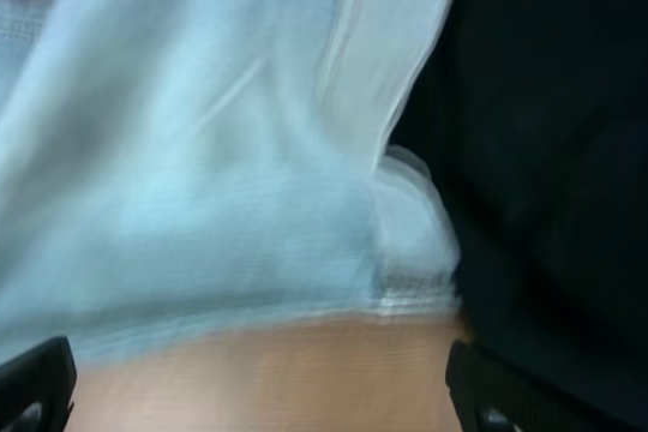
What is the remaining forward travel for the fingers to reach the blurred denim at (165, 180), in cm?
12.2 cm
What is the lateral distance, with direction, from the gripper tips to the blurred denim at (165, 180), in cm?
5.5 cm to the left
